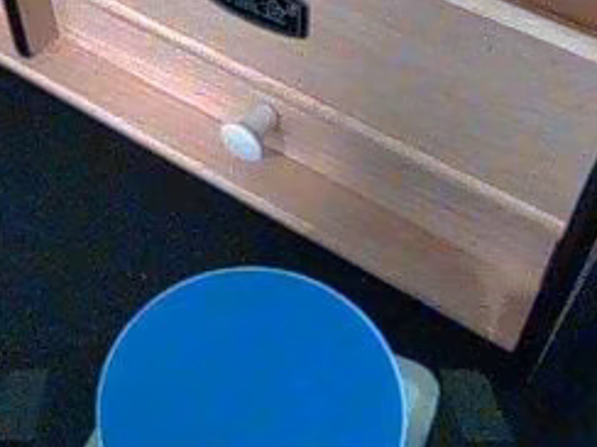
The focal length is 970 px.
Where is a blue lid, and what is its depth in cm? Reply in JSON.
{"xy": [250, 399], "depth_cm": 16.4}
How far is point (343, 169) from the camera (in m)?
0.24
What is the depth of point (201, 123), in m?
0.27
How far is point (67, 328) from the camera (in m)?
0.24
